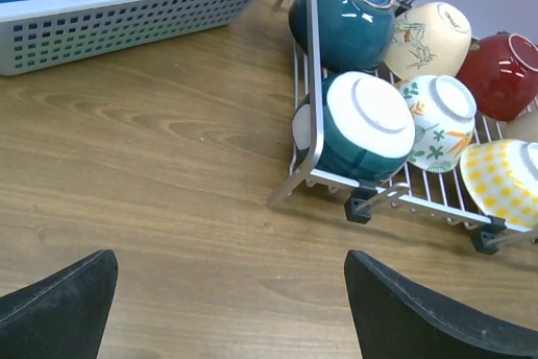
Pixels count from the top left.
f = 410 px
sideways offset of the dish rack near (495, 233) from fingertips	right by 25.9 cm
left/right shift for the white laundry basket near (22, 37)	left by 16.4 cm
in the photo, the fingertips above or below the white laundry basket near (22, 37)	below
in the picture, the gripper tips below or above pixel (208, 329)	above
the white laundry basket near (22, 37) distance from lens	30.8 cm
